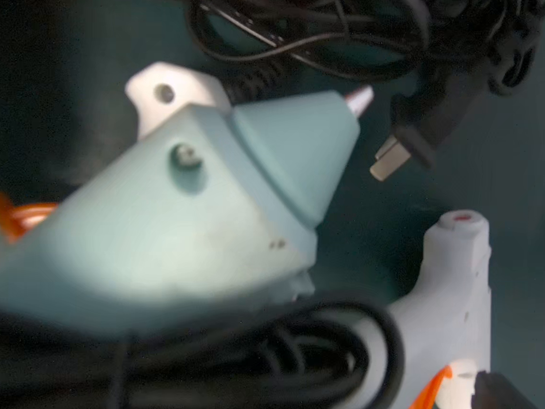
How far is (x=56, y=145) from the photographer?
119mm

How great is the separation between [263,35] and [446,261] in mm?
97

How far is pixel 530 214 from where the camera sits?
140mm

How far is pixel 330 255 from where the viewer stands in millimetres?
134

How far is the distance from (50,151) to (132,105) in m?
0.03

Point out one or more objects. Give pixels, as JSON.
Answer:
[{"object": "small white glue gun", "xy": [452, 313]}]

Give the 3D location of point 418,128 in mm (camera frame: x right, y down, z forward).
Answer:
(42, -21, 86)

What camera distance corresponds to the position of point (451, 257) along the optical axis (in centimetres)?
11.1

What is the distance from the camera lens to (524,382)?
161 millimetres

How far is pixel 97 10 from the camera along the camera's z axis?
0.11 metres

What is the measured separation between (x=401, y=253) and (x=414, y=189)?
1.10 inches

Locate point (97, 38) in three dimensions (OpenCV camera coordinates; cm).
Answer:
(-5.1, -4.7, 11.4)

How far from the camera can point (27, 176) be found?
0.12 meters

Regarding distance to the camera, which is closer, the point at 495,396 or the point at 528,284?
the point at 495,396

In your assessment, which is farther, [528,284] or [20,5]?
[528,284]

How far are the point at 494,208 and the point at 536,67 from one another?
6.3 cm

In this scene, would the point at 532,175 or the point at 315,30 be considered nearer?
the point at 315,30

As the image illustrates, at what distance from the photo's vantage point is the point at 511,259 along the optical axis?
14.4 centimetres
